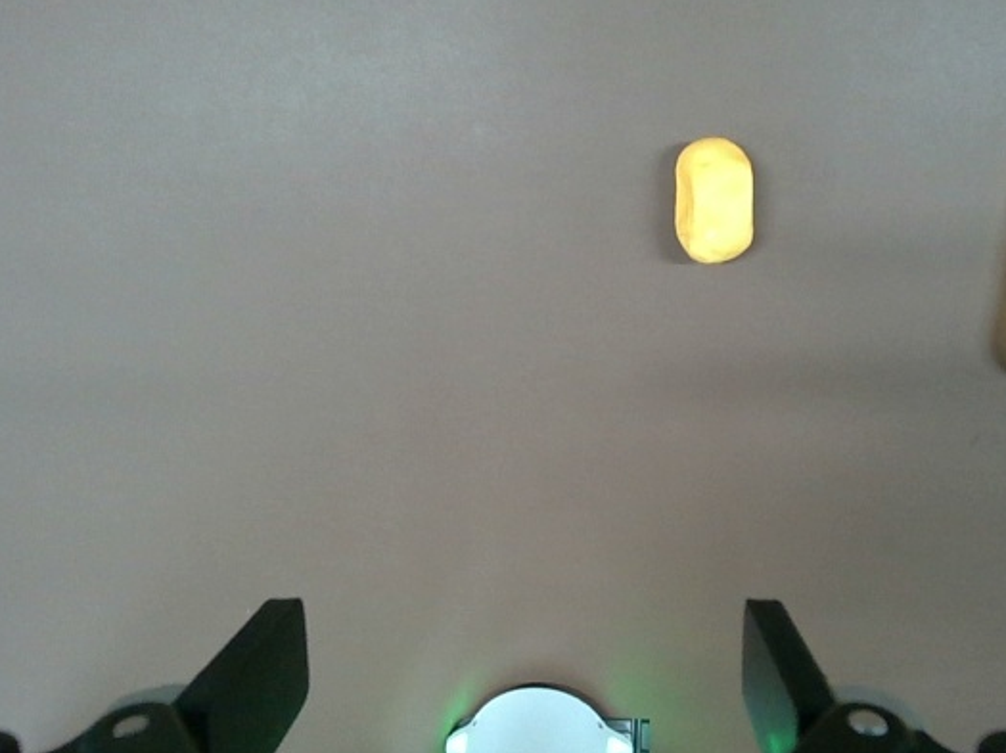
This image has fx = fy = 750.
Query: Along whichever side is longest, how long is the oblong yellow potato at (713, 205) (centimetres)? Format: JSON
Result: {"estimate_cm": 9.0}
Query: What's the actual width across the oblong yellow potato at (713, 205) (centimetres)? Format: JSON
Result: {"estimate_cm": 5.5}
